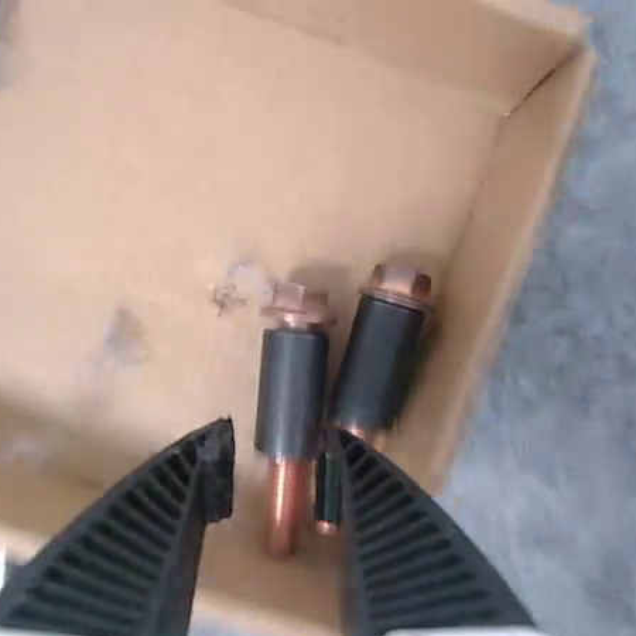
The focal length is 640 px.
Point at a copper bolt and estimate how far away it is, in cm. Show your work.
Position in the image: (286, 474)
Edge pixels: (284, 556), (289, 462)
Size in pixels = √((289 - 284)² + (556 - 462)²) = 94 px
True size ≈ 2.7 cm
Distance from the camera = focal length · true size / size in pixels = 640 · 2.7 / 94 = 18.4 cm
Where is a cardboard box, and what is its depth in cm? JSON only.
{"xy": [31, 335], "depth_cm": 18.7}
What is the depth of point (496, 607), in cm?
8.4
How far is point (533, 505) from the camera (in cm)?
18.1
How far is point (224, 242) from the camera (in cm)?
19.0
